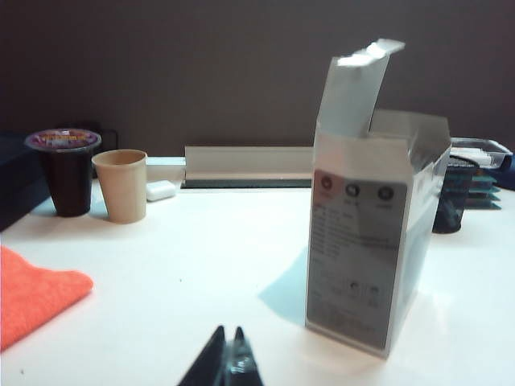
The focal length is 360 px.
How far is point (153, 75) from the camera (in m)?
0.699
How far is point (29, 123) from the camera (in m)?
0.720
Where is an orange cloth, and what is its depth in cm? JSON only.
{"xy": [33, 294], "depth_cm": 36.0}
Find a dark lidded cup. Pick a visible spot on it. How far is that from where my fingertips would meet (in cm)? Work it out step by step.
Where the fingertips would meet: at (228, 340), depth ≈ 9.5 cm
Dark lidded cup: at (63, 170), depth ≈ 50.5 cm
Forward = object depth − fingertip depth = 50.5 − 9.5 = 41.0 cm
Right of the fingertips ≈ -26.6 cm
Down from the fingertips ≈ -7.1 cm
Straight-line distance = √(forward² + right² + down²) = √(41.0² + (-26.6)² + (-7.1)²) = 49.4 cm
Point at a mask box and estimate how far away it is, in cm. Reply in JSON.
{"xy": [378, 232], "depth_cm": 28.0}
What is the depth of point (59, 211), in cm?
54.8
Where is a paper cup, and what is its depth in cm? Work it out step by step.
Pixel: (120, 185)
Edge pixels: (119, 149), (119, 223)
Size in the image = 223 − 149 = 74 px
True size ≈ 11.1 cm
Depth = focal length × true size ÷ size in the image = 360 × 11.1 ÷ 74 = 54.0 cm
